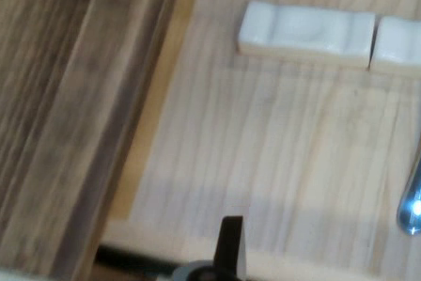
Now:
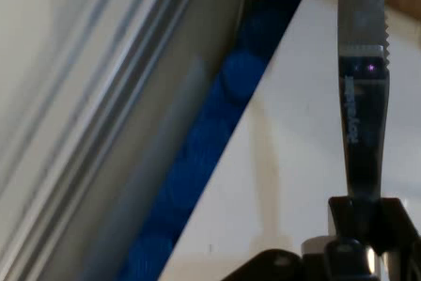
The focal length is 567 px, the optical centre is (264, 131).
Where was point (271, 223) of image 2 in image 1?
out of view
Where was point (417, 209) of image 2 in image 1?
out of view
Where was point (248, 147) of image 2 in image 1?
out of view
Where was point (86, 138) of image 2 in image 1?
out of view
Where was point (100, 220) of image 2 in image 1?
out of view
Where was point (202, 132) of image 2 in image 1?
out of view
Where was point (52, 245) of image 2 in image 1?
out of view
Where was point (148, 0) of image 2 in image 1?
out of view
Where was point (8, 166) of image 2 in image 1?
out of view
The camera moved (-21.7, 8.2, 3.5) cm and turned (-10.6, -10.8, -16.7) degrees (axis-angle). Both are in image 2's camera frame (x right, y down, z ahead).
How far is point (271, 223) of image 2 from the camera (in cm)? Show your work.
Same point in image 1: out of view, so can't triangulate
Estimated depth ≈ 43.4 cm
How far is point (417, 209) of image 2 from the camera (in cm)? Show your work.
Same point in image 1: out of view, so can't triangulate
Estimated depth ≈ 40.8 cm
